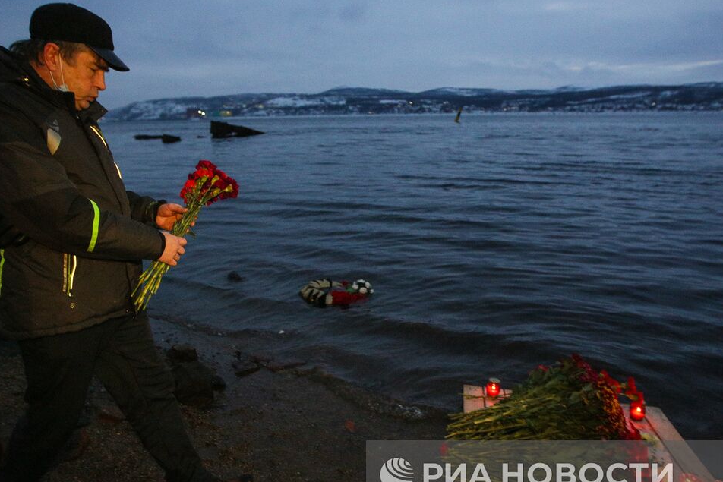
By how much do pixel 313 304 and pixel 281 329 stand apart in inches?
44.7

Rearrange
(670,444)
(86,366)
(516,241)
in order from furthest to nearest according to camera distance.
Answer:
(516,241) > (670,444) > (86,366)

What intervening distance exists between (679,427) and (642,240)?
930 cm

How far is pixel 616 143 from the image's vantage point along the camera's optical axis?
53.8 m

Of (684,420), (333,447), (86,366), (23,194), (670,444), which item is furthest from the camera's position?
(684,420)

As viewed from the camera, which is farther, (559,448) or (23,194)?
(559,448)

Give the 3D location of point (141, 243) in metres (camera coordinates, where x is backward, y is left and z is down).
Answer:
(-2.73, 1.22, 0.02)

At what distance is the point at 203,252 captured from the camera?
1354 centimetres

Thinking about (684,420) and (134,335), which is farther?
(684,420)

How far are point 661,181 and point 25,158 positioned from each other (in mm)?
28326

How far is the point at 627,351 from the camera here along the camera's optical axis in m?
7.26

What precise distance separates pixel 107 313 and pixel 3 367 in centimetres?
422

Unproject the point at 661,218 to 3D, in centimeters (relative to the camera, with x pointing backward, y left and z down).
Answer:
(-1656, -1019, -75)

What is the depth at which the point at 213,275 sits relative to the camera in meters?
11.5

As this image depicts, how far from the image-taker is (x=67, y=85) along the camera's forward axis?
9.44ft

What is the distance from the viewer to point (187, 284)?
35.8 feet

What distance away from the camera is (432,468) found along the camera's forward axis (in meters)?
4.58

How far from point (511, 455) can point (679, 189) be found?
2366 centimetres

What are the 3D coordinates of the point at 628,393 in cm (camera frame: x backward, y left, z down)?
(-373, -206, 118)

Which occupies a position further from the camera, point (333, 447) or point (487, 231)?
point (487, 231)

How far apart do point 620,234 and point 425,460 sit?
12.1 m

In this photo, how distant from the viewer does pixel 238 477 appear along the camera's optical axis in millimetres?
3936

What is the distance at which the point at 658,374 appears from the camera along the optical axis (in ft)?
21.9
